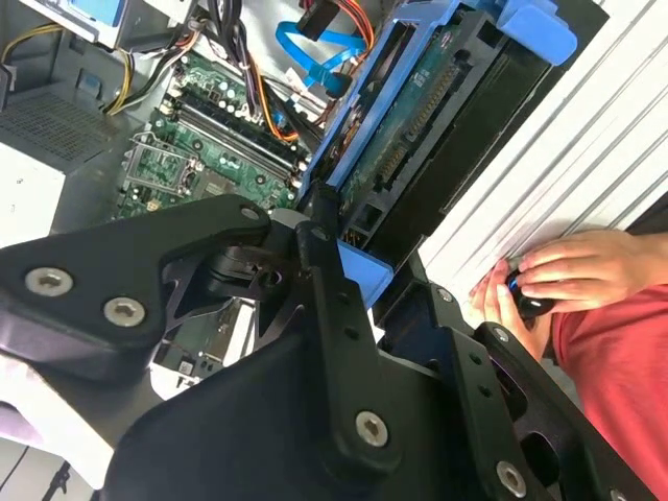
**What's the range from the camera to the point at (553, 290)? (in centimeters)**
about 46.7 centimetres

**What's the range from the camera to the point at (596, 380)? (in centimeters)**
about 64.6 centimetres

**What's the range from the camera to the point at (618, 60)? (in centimeters)**
about 40.8 centimetres

**What's the range from the camera to the point at (444, 415)? (in centimeters)**
about 8.2 centimetres

**What's the range from the camera to the point at (461, 142)? (in centimeters)**
about 11.7 centimetres

